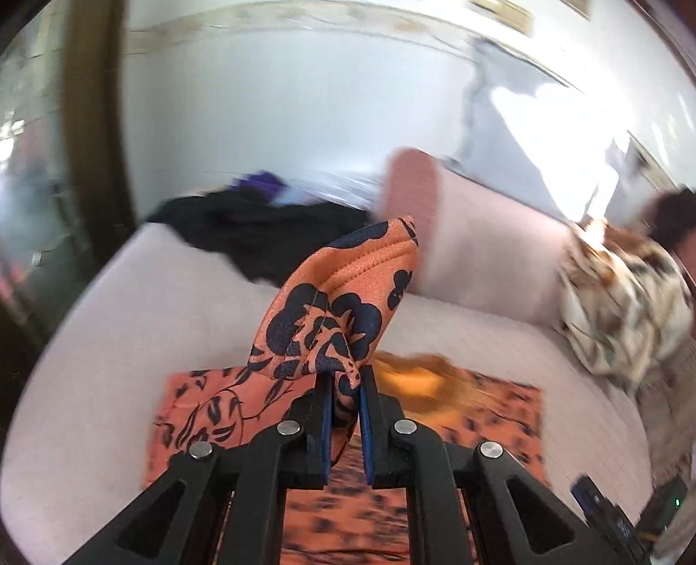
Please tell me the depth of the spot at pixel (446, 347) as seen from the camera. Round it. about 18 inches
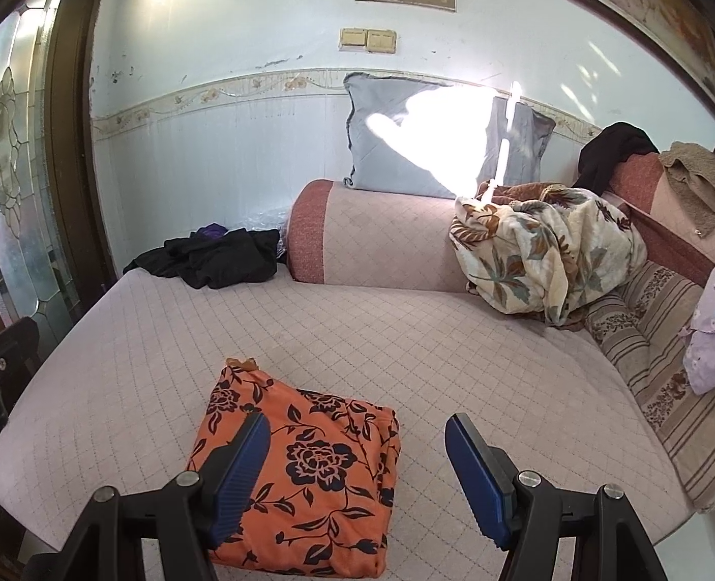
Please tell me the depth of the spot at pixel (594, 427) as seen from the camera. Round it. about 15 inches
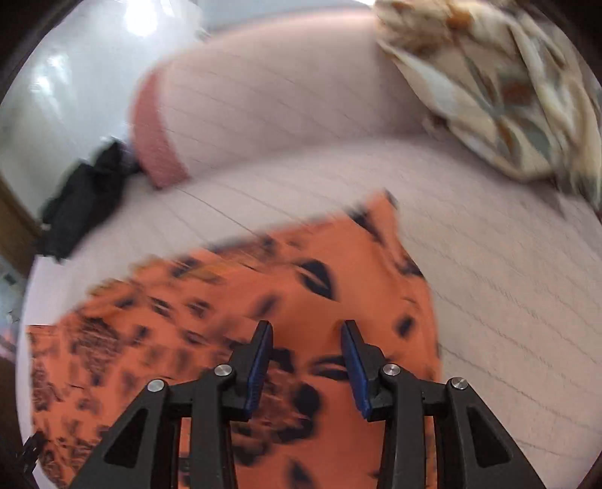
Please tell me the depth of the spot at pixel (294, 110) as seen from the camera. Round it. about 10 inches
